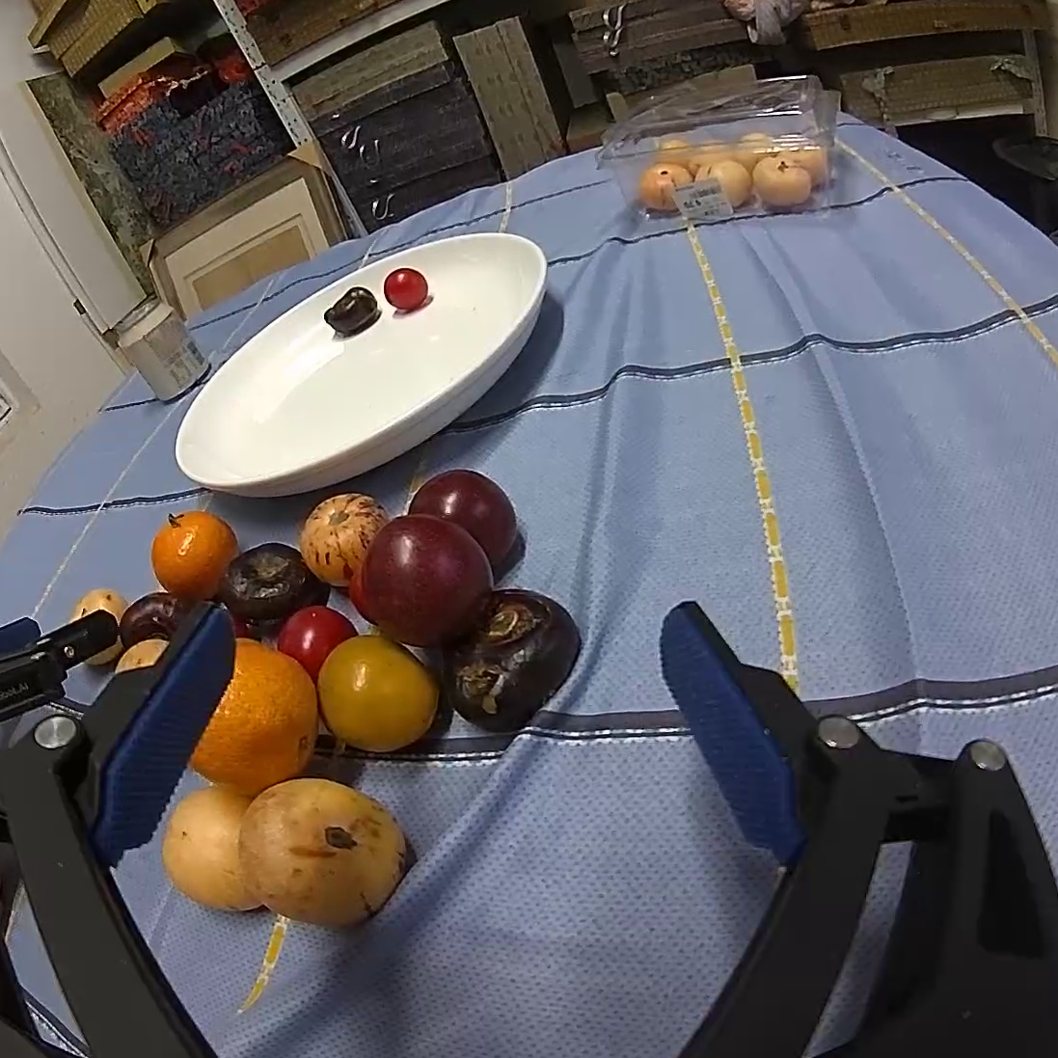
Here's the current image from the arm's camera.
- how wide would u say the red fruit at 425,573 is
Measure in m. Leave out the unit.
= 0.039
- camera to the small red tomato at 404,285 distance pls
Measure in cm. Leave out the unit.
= 40.8
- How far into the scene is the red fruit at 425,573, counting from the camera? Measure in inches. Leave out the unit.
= 6.7
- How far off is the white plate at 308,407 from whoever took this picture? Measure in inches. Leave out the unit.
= 15.1
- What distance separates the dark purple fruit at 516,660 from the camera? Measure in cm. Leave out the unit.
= 16.4
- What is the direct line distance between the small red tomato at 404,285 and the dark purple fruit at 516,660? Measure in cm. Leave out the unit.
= 30.6
